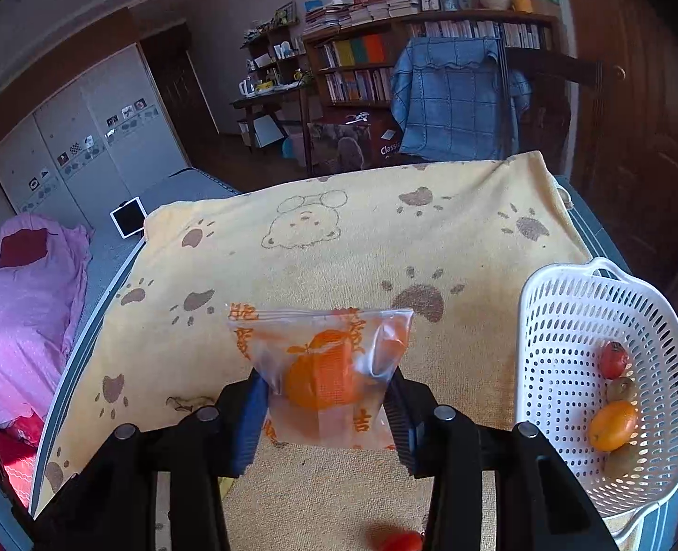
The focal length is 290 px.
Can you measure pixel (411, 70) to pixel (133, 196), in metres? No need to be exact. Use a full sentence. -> Taking depth into account, pixel (411, 70) and pixel (133, 196) are 3.37 metres apart.
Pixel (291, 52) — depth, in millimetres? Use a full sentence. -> The distance between the lens and pixel (291, 52) is 1829 millimetres.
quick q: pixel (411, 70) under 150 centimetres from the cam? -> yes
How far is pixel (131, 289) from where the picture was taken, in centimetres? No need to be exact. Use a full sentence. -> Pixel (131, 289) has a depth from the camera of 36 centimetres.
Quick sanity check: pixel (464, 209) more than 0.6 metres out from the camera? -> no
